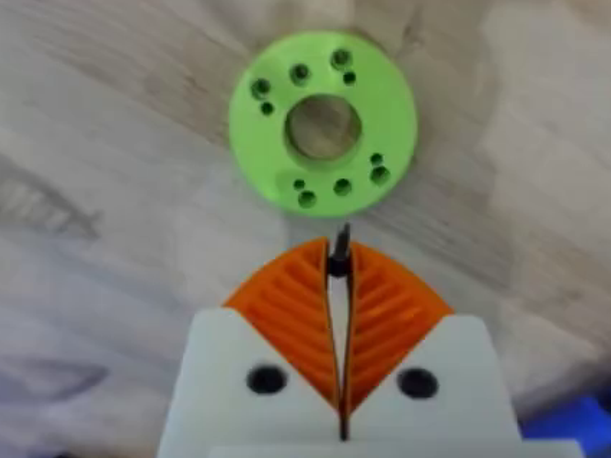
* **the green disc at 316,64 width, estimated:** 3.6 inches
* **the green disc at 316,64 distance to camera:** 9.5 inches
